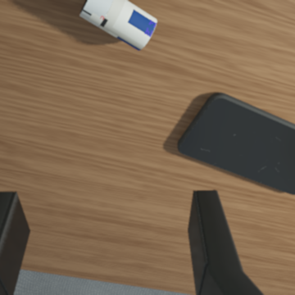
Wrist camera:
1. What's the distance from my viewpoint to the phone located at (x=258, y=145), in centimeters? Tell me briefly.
The phone located at (x=258, y=145) sits 34.4 centimeters from the camera.
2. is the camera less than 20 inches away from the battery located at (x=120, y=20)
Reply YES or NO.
YES
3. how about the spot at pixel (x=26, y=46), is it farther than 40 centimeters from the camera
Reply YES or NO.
NO
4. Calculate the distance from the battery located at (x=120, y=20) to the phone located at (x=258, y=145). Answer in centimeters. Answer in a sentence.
The phone located at (x=258, y=145) lies at a distance from the battery located at (x=120, y=20) of about 17.9 centimeters.
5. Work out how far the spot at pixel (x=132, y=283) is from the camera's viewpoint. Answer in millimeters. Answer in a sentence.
The camera is separated from the spot at pixel (x=132, y=283) by 521 millimeters.
